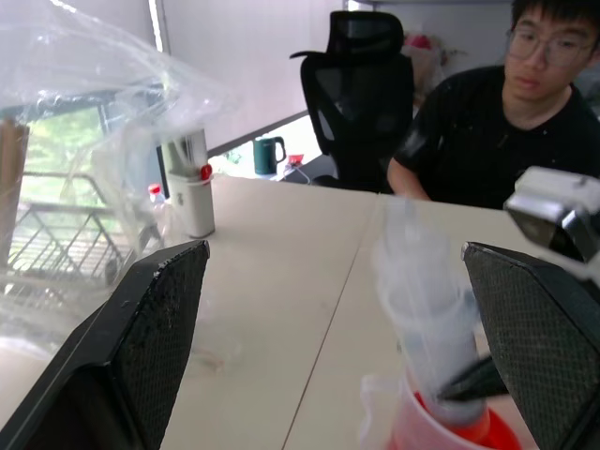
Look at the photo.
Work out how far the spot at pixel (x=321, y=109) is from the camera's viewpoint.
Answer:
Around 46.9 inches
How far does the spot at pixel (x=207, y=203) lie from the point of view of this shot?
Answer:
Around 22.2 inches
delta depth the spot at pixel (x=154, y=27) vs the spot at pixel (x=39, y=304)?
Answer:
Around 24.2 inches
